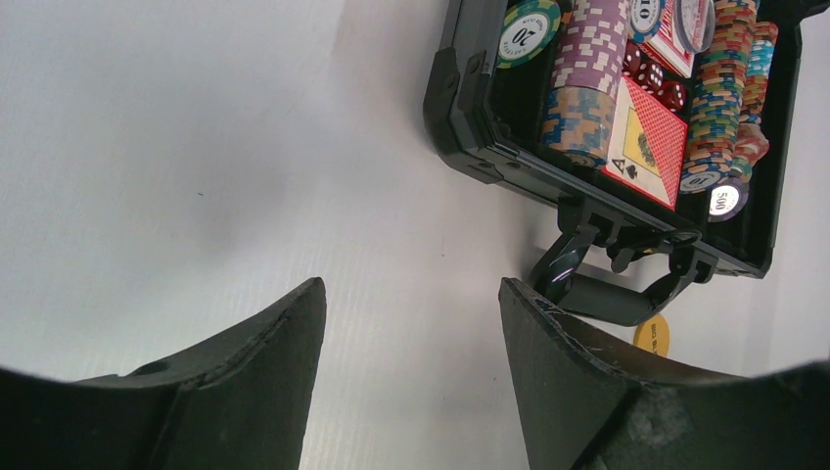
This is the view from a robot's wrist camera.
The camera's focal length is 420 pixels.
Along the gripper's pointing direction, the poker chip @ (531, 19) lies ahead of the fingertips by 12.6 cm.
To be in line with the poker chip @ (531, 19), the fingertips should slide 5.7 cm right.
